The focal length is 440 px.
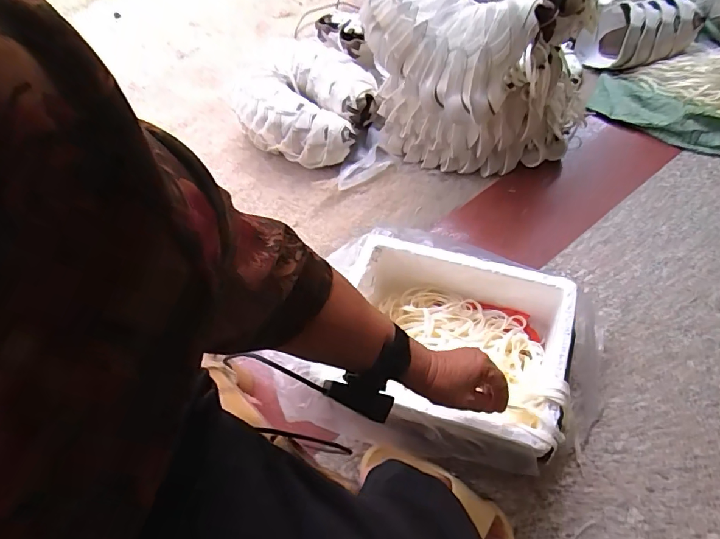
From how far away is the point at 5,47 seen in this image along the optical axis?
0.169 metres

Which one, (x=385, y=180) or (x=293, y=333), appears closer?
(x=293, y=333)

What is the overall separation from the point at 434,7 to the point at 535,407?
707mm

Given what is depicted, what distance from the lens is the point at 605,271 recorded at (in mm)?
791

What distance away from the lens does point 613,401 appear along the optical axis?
677 mm

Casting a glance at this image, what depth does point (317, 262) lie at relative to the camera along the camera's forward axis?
0.385 meters

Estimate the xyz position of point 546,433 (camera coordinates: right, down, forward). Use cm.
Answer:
(23.8, 20.8, 53.3)

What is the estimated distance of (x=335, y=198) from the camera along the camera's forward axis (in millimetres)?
1082

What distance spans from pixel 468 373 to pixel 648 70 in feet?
3.187

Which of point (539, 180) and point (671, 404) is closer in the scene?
point (671, 404)

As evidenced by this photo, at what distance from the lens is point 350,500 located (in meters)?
0.355

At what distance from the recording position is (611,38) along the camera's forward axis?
3.434 feet

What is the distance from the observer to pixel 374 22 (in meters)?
0.934

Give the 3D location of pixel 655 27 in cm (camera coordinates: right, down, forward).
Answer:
(68.7, -56.2, 94.7)

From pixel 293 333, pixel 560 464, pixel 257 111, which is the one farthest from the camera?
pixel 257 111

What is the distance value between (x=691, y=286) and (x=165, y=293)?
34.43 inches

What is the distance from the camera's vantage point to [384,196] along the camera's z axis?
3.423 ft

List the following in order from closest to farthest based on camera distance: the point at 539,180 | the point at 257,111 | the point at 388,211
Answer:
the point at 539,180
the point at 388,211
the point at 257,111

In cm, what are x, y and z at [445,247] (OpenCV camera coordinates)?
(14.2, -3.5, 70.7)

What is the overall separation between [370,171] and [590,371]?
0.672 meters

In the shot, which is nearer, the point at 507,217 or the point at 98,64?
the point at 98,64

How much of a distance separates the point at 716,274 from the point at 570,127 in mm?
446

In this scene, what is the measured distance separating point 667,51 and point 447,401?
1.087 metres
